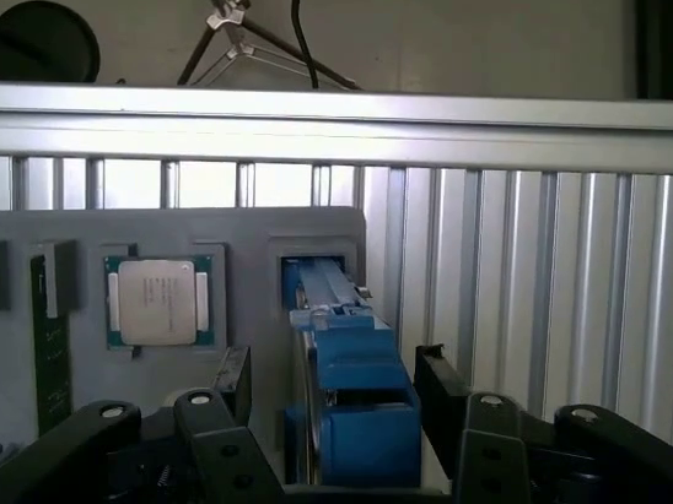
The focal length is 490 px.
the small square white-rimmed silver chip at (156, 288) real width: 37 millimeters
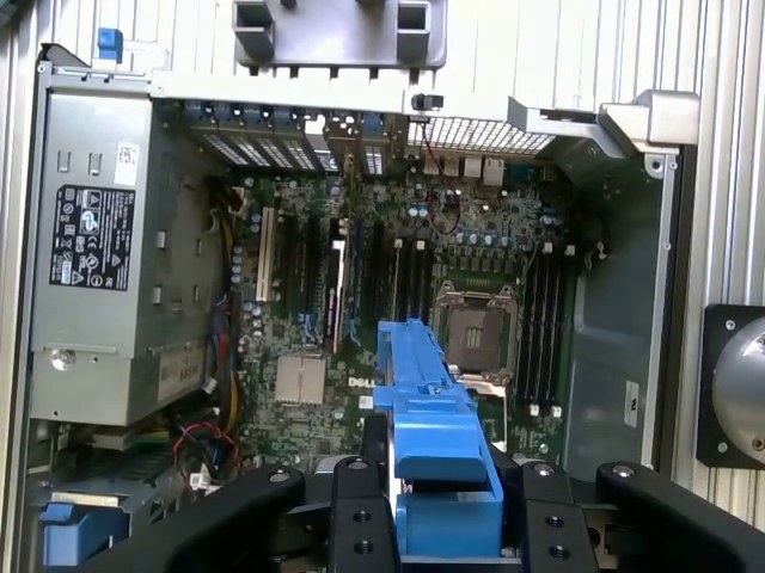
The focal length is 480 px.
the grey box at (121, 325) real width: 142 millimeters
